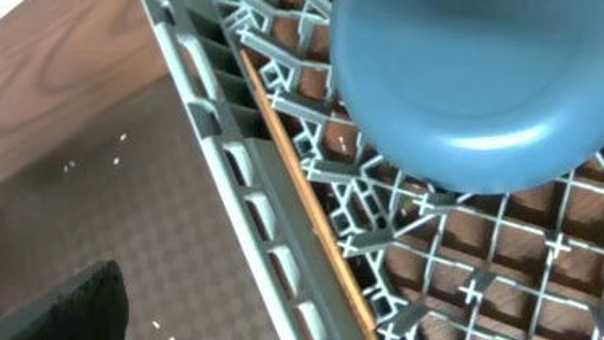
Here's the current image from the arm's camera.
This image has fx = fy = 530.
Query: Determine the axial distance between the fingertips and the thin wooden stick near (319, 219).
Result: approximately 0.243 meters
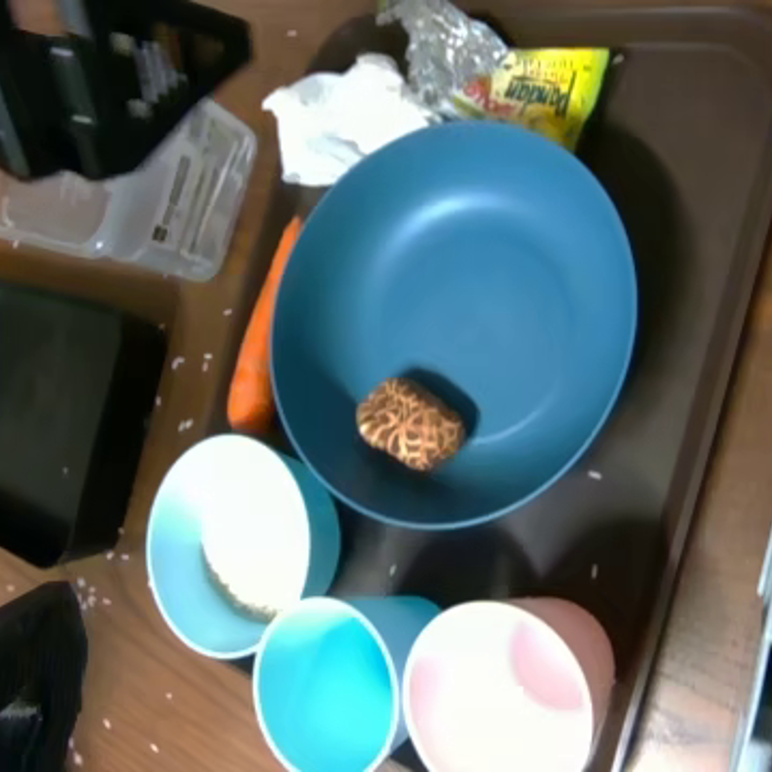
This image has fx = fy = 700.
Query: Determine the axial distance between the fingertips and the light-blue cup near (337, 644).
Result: approximately 0.181 meters
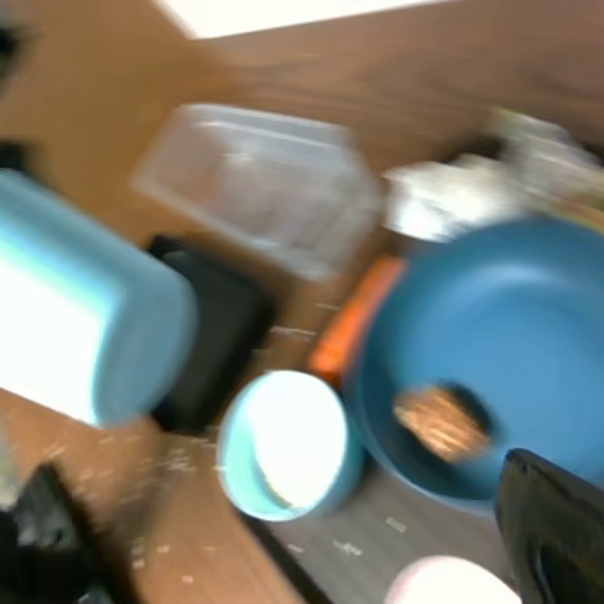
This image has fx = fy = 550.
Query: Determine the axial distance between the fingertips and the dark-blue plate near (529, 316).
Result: approximately 0.278 meters
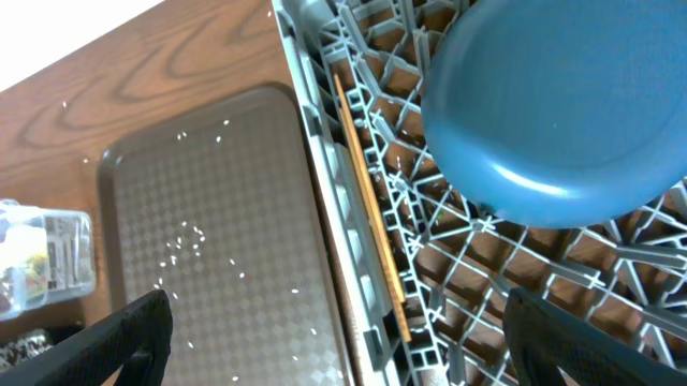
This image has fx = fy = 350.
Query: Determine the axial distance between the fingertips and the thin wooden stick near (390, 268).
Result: approximately 0.195 meters
